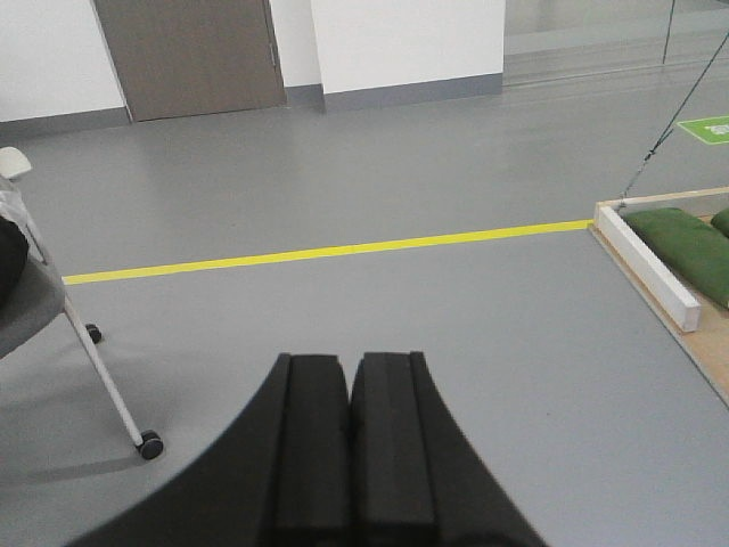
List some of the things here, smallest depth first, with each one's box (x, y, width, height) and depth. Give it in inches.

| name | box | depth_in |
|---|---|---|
| gray chair with wheels | [0, 148, 163, 311] | 40.4 |
| wooden tray | [591, 187, 138, 219] | 52.8 |
| green cushion | [623, 209, 106, 99] | 57.8 |
| brown door | [95, 0, 190, 121] | 125.3 |

